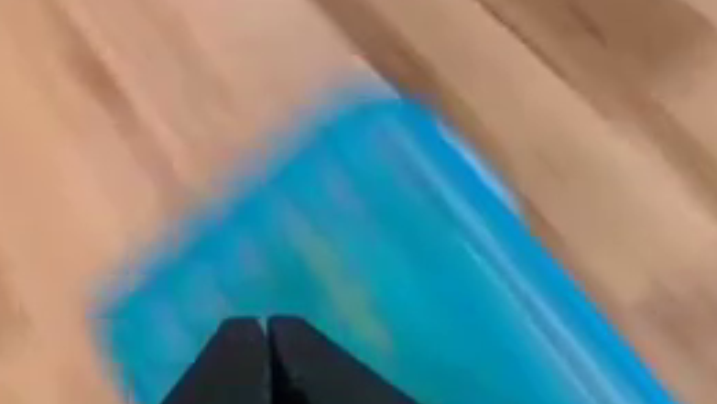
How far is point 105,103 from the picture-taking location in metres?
0.386

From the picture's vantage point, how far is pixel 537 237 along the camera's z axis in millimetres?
299

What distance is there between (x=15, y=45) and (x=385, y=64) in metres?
0.197

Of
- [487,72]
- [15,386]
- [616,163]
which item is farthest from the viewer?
[15,386]

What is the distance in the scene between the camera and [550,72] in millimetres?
315

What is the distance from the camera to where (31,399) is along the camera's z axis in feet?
1.161

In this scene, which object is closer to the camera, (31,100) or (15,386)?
(15,386)

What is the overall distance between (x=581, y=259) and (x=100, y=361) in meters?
0.184

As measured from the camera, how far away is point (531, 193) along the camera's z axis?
0.999 ft

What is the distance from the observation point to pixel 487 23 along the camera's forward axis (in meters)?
0.329

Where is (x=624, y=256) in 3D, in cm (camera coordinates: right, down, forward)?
(7.8, 1.7, 28.9)

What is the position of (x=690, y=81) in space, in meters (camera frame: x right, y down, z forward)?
(0.099, -0.037, 0.297)

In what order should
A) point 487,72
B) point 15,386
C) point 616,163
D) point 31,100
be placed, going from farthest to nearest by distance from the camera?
point 31,100 → point 15,386 → point 487,72 → point 616,163

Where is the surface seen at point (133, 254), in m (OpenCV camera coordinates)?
(-0.092, 0.021, 0.356)

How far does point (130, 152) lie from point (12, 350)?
10.0 cm

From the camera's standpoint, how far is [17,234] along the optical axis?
0.383 meters

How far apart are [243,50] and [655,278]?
0.178 m

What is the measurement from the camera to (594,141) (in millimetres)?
302

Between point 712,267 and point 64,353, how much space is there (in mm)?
237

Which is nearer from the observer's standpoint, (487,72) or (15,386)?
(487,72)

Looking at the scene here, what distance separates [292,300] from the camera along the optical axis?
11.78 inches

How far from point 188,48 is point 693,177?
20.1 centimetres
